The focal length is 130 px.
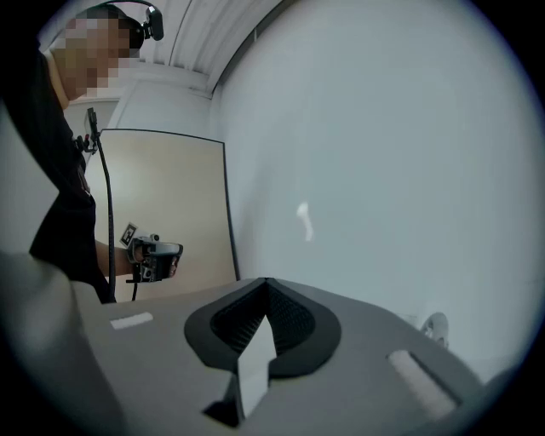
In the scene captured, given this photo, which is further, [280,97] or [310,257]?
[280,97]

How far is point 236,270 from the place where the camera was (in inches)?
29.11

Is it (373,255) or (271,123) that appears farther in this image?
(271,123)

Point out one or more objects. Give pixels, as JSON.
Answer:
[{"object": "faucet", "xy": [437, 326]}]

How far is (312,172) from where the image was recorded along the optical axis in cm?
35.8

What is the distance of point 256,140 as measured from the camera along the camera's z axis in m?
0.57

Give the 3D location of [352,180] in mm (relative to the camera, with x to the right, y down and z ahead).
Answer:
(201, -87, 271)

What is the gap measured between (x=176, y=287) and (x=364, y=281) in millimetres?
770

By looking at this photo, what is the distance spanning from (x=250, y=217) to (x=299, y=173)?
325 mm

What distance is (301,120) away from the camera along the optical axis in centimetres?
37.4

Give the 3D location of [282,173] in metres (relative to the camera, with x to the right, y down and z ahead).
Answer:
(0.047, -0.157, 0.454)

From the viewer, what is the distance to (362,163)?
250 mm

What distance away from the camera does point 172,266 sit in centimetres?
28.6

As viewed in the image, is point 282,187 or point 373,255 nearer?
point 373,255

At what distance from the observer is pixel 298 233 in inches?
15.96

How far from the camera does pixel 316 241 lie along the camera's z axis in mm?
355

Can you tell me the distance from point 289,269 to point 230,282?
44.2 centimetres

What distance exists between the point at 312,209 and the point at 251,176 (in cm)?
36.5
